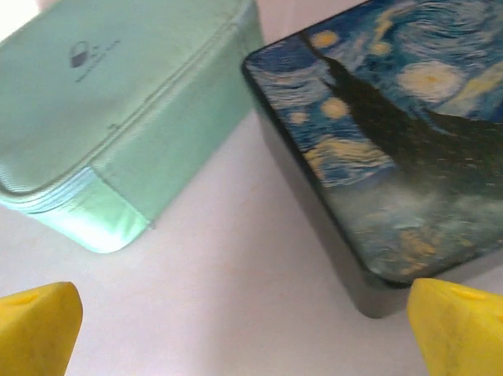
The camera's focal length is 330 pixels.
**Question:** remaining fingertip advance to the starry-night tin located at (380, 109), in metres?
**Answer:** Around 0.107 metres

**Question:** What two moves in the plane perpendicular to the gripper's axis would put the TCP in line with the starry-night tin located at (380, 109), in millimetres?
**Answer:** Right by 75 millimetres; up by 28 millimetres

